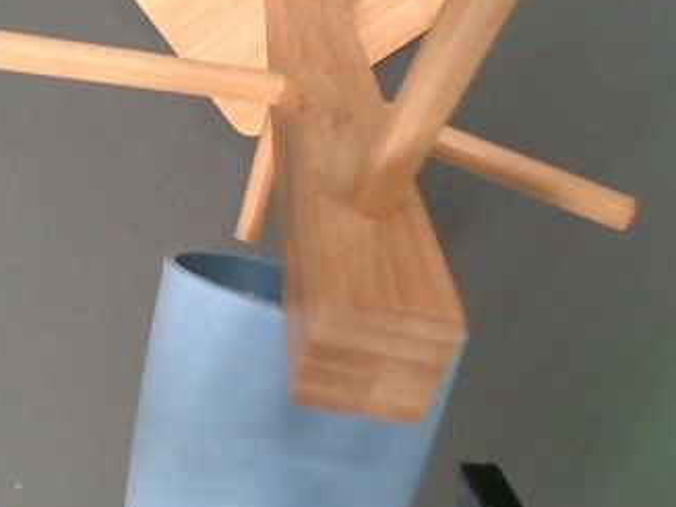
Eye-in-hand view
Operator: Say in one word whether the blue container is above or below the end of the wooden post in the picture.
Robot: Below
Operator: Depth-wise, which is further back, the point at (222, 156) or the point at (249, 429)?
Robot: I'd go with the point at (222, 156).
Operator: How far is the cup at pixel (255, 505) from where the picture was taken, in cm?
Robot: Close to 17.3 centimetres.
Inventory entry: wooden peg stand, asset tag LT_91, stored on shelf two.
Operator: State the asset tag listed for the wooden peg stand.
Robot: The asset tag listed for the wooden peg stand is LT_91.
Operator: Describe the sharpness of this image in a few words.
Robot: Soft and slightly blurry
Operator: From the viewpoint of this shot, is the point at (515, 385) under 100 centimetres away?
Robot: Yes
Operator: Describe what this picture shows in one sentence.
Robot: A wooden stand with a square post and round pegs is seen from above next to a blue cylindrical container on a dark grey surface.
Operator: Tell me the distance between the cup at pixel (255, 505) and the point at (189, 286). (Unit: cm)
Robot: 4.9 centimetres
